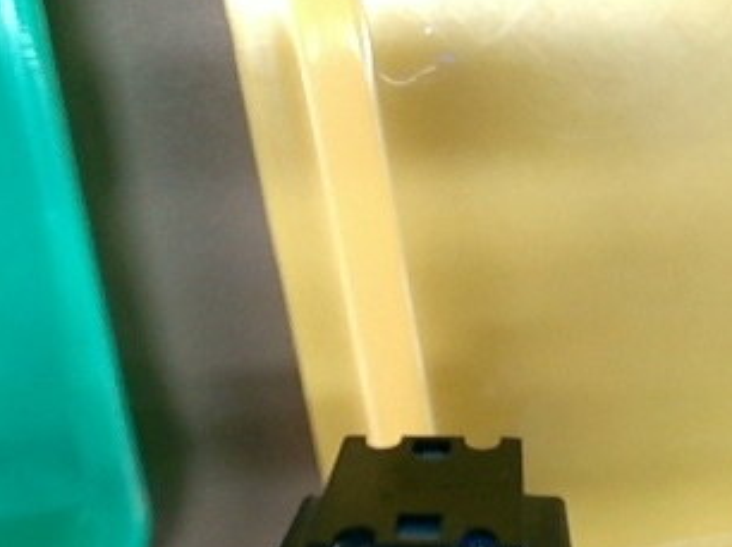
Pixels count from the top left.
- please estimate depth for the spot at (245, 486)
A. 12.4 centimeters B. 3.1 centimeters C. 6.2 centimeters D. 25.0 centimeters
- D. 25.0 centimeters
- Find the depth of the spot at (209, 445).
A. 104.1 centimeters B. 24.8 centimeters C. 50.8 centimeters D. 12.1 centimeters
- B. 24.8 centimeters
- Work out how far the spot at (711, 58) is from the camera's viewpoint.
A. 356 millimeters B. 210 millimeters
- B. 210 millimeters
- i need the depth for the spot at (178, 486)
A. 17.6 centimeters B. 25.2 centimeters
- B. 25.2 centimeters
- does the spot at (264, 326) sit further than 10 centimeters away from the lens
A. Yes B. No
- A. Yes
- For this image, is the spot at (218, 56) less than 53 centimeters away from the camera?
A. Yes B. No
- A. Yes
